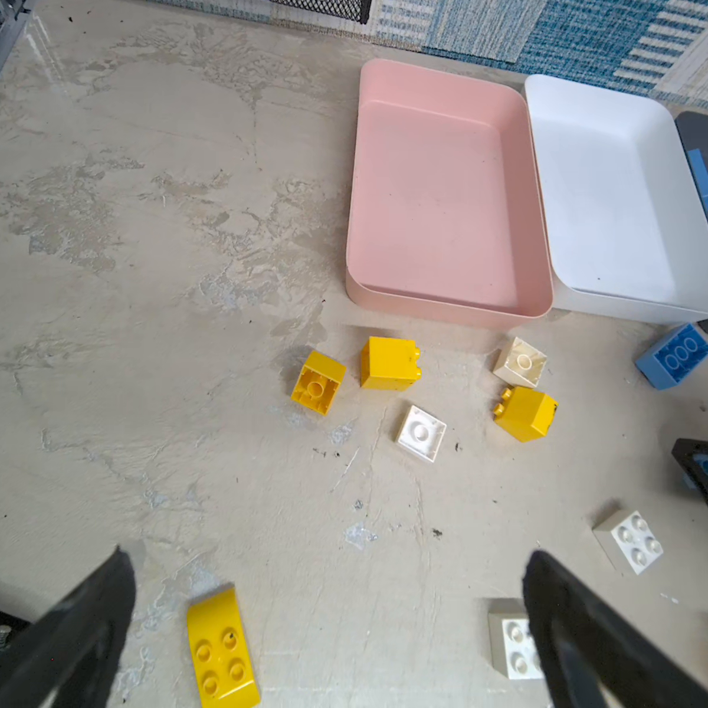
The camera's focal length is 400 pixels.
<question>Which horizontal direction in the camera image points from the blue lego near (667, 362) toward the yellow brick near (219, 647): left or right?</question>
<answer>left</answer>
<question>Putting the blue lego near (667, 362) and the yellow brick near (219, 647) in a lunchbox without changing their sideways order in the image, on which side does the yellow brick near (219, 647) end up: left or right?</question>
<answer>left</answer>
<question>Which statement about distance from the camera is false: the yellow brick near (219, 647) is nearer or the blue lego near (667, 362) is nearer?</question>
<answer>the blue lego is nearer</answer>
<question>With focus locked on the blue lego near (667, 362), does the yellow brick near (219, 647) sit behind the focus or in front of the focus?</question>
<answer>in front of the focus</answer>
